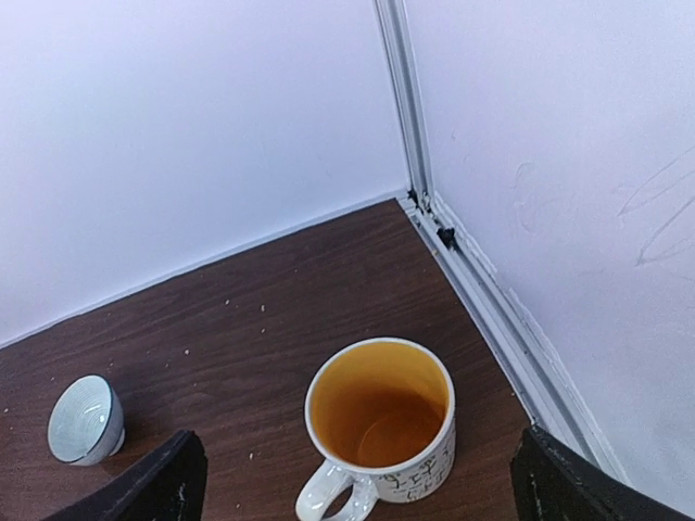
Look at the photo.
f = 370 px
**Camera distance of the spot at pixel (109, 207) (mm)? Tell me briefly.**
473 millimeters or so.

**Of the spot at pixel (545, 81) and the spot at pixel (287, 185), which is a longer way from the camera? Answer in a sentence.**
I think the spot at pixel (287, 185).

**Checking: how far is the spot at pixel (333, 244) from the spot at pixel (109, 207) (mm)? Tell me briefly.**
Around 351 millimeters, point to point.

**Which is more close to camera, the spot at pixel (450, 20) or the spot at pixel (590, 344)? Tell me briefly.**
the spot at pixel (590, 344)

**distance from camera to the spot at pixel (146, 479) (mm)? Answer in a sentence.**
It's about 64 millimeters away.

